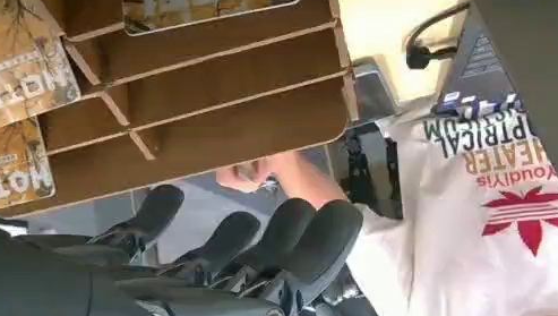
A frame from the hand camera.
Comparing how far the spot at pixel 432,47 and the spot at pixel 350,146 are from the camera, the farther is the spot at pixel 350,146.
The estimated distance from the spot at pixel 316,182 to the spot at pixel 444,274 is 0.342 m.
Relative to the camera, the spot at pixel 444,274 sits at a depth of 0.834 m.
